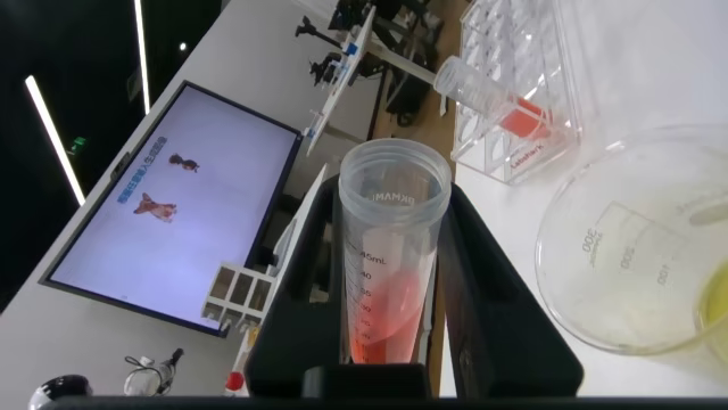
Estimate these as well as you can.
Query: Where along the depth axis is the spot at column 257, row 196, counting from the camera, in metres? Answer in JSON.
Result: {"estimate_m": 3.034}
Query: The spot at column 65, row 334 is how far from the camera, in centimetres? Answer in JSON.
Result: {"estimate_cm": 242.4}
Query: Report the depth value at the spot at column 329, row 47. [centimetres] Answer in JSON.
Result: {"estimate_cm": 455.8}
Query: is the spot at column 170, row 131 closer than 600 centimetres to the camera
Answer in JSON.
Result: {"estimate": true}
